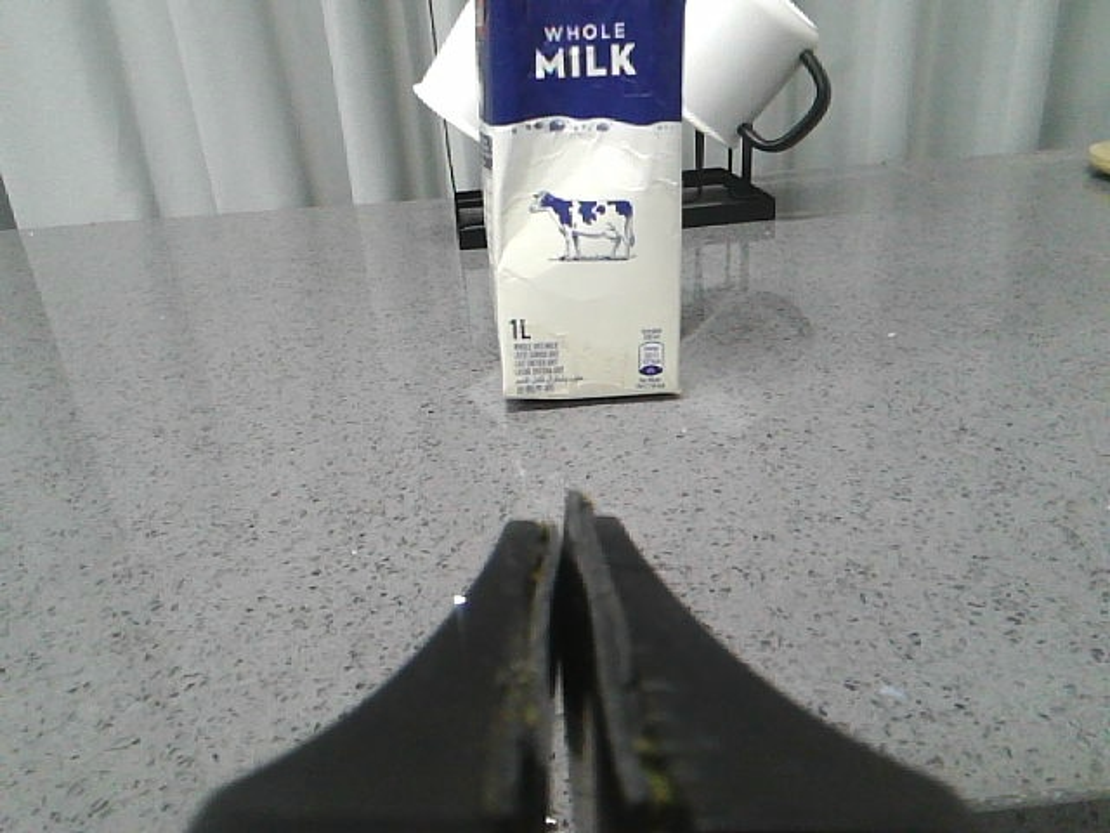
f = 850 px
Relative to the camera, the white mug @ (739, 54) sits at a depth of 52.9 cm.
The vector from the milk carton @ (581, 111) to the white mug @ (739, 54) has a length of 26.9 cm.
